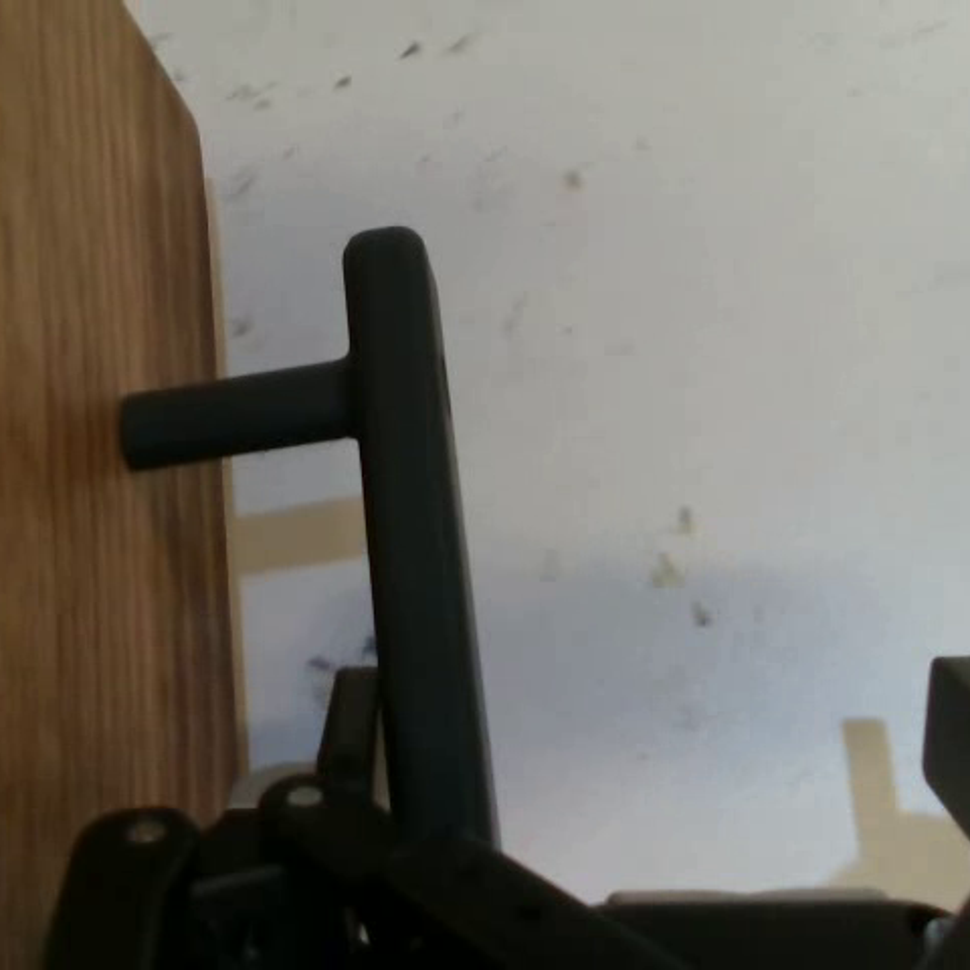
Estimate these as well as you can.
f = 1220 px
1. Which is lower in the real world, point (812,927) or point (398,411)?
point (398,411)
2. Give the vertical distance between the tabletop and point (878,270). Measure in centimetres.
0.0
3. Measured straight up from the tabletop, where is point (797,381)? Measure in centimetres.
0.0
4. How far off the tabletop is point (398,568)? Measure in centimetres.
8.1
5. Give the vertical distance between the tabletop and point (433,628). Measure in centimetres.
8.1
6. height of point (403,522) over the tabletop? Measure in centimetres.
8.1
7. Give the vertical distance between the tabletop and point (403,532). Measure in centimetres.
8.1
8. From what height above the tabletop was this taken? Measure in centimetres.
24.9
